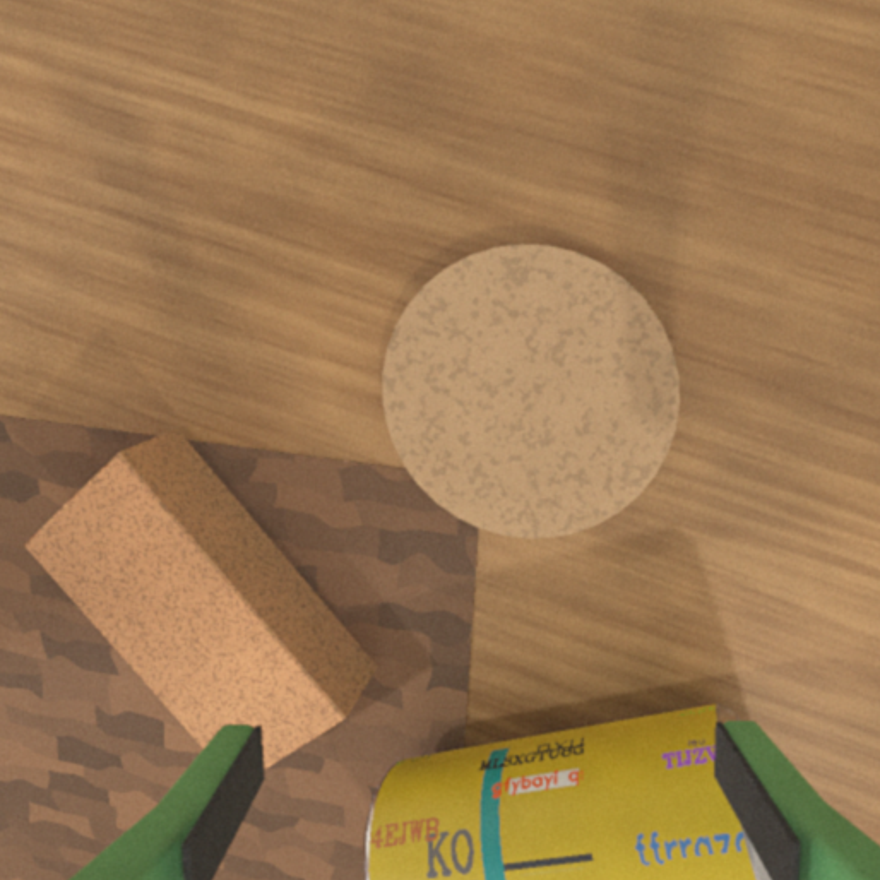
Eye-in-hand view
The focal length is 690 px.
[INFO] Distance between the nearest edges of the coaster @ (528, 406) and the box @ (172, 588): 0.06 meters
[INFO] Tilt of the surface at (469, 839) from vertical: 40 degrees
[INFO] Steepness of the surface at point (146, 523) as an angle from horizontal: 0 degrees
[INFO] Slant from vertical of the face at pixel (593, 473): 90 degrees
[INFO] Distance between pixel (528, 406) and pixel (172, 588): 0.13 meters
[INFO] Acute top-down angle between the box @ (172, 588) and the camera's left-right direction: 49 degrees
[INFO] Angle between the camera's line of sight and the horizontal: 68 degrees
